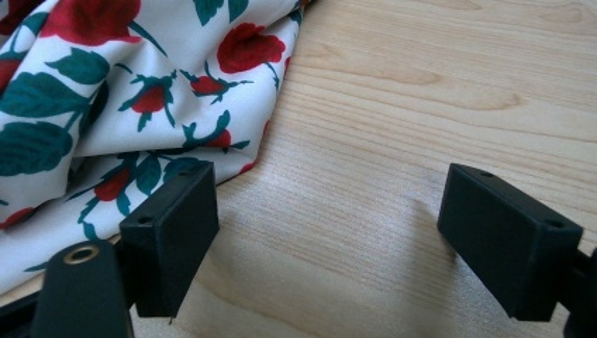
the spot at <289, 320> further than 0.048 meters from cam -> Yes
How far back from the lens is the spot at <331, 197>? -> The camera sees the spot at <331, 197> at a depth of 0.112 meters.
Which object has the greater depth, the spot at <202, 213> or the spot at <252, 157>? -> Of the spot at <202, 213> and the spot at <252, 157>, the more remote from the camera is the spot at <252, 157>.
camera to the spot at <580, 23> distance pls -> The camera sees the spot at <580, 23> at a depth of 0.149 meters.
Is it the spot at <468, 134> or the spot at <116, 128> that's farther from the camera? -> Of the spot at <468, 134> and the spot at <116, 128>, the one farther from the camera is the spot at <468, 134>.
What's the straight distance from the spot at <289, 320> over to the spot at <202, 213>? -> The spot at <289, 320> and the spot at <202, 213> sit about 0.044 meters from each other.
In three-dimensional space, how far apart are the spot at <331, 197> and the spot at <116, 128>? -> The estimated distance from the spot at <116, 128> to the spot at <331, 197> is 0.076 meters.
